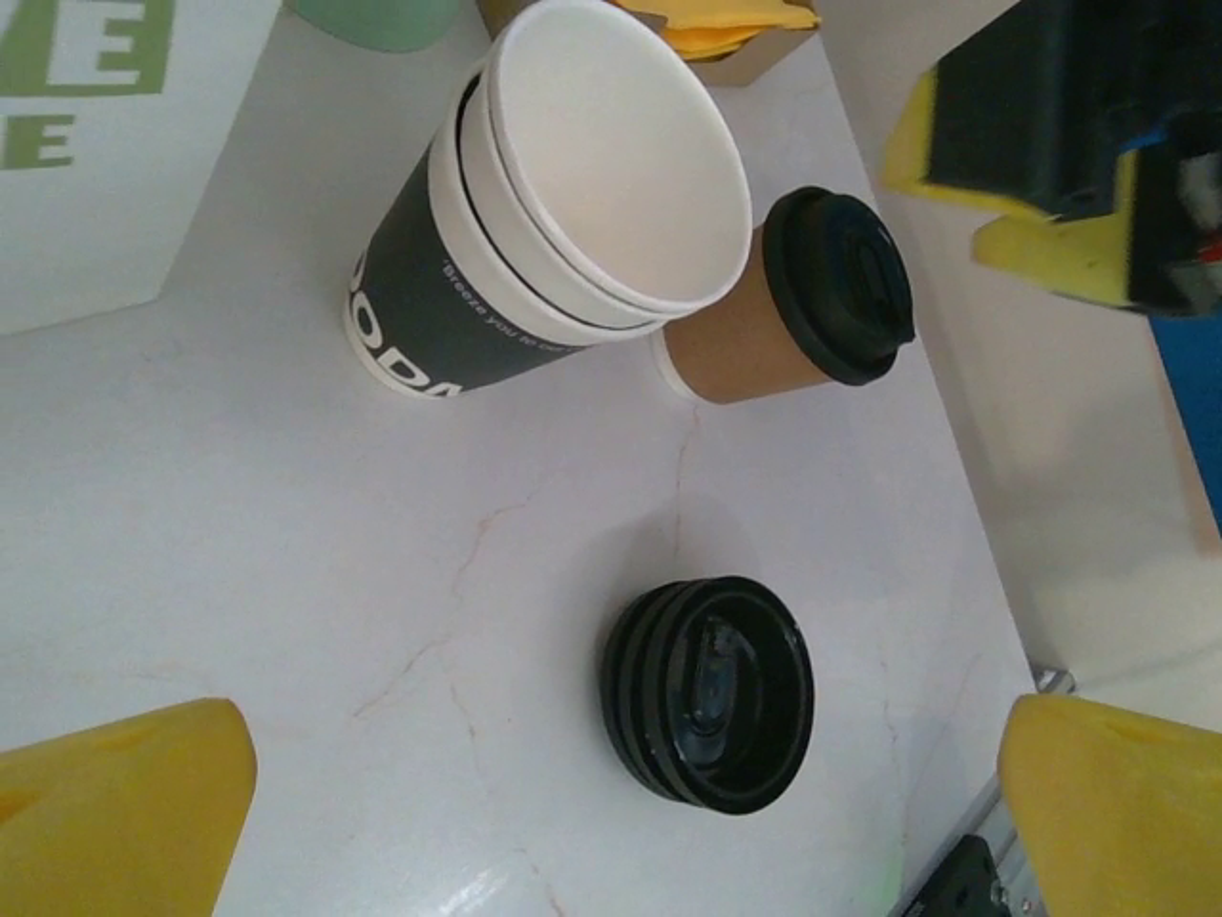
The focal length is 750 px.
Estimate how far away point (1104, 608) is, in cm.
58.1
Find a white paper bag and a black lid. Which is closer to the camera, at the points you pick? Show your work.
White paper bag: pixel (121, 90), depth ≈ 13.5 cm
Black lid: pixel (833, 266), depth ≈ 29.9 cm
Comparison: 13.5 < 29.9
Closer: white paper bag
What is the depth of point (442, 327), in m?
0.226
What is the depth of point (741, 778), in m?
0.297
